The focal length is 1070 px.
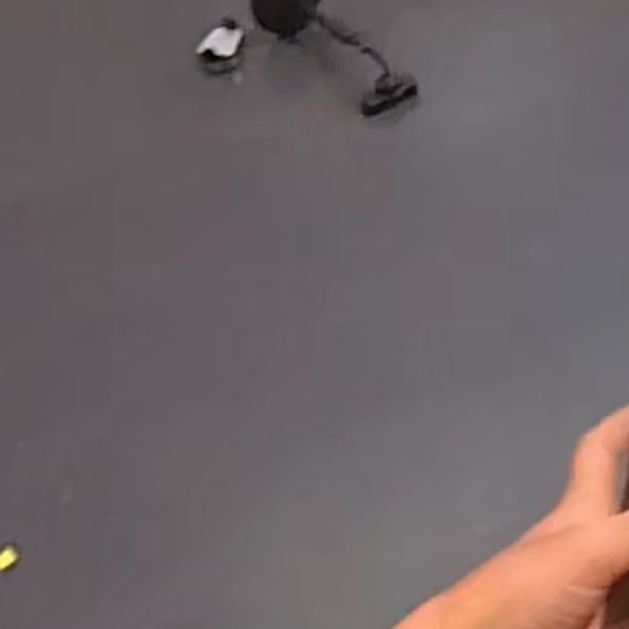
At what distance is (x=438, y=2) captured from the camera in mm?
1589

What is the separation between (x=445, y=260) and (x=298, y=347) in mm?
199

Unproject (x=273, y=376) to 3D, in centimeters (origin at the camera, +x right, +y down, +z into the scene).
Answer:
(-4.3, 6.5, 119.5)

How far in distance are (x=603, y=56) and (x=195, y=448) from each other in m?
0.92

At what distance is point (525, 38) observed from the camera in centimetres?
160.5

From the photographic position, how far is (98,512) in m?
1.02

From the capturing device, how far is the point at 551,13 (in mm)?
1580

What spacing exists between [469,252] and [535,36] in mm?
535

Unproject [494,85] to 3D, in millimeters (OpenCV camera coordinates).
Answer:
(282, -359, 1631)

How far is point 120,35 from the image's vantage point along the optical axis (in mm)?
1821

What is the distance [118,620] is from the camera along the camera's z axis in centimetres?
100.6

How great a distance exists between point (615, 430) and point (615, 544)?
9.8 cm

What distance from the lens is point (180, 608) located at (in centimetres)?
104.5

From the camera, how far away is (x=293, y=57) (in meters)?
1.46

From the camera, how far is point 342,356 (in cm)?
120.1

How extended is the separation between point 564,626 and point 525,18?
53.18 inches

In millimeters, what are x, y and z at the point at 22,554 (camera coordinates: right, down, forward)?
(-264, 215, 1034)
